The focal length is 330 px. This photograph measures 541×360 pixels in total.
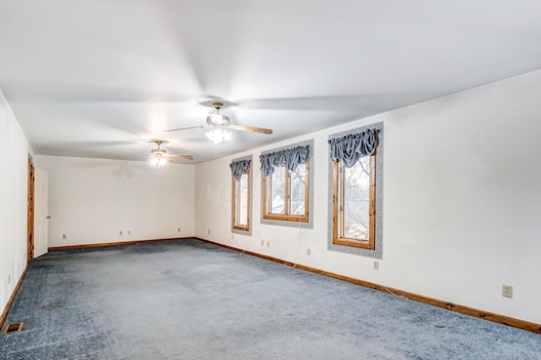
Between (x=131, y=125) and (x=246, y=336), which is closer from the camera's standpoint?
(x=246, y=336)

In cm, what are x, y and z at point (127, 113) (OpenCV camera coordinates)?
(-193, -89, 436)

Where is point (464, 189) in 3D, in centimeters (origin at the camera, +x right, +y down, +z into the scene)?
(217, 11, 386)

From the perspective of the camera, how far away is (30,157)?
20.5ft

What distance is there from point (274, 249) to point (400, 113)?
363cm

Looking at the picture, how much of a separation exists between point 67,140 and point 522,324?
725 cm

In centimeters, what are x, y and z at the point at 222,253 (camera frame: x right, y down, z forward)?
(-111, 171, 749)

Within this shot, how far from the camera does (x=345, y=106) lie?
431 centimetres

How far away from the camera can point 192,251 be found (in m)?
7.72

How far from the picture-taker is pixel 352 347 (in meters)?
2.81

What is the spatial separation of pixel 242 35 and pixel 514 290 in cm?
354

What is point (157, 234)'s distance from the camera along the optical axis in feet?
31.5

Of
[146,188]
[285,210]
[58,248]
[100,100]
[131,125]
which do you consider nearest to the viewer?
[100,100]

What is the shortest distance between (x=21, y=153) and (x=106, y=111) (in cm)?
181

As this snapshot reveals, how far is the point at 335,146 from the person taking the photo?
5.40m

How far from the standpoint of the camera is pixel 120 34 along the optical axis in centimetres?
236

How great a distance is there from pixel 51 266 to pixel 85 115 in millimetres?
3318

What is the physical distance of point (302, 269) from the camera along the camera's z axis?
5.96 meters

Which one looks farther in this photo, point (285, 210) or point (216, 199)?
point (216, 199)

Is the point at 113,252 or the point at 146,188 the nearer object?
the point at 113,252

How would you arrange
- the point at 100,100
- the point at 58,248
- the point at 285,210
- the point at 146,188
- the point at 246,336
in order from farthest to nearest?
the point at 146,188 > the point at 58,248 > the point at 285,210 > the point at 100,100 > the point at 246,336

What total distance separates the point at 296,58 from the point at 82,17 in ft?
5.35

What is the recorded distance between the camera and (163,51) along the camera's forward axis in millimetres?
2647
